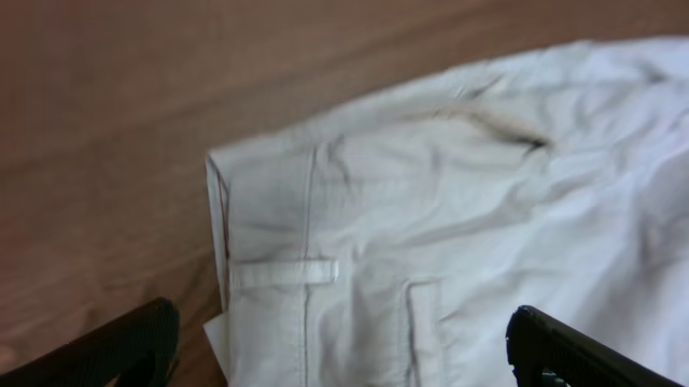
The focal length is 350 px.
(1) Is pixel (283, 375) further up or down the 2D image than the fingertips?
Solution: Down.
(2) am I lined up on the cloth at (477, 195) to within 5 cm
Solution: No.
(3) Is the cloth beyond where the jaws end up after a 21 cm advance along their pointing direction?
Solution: No.
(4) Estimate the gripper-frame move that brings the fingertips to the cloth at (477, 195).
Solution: Right: 9.0 cm, then down: 3.4 cm, then forward: 14.5 cm.
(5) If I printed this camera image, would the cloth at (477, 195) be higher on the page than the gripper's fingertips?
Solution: Yes.
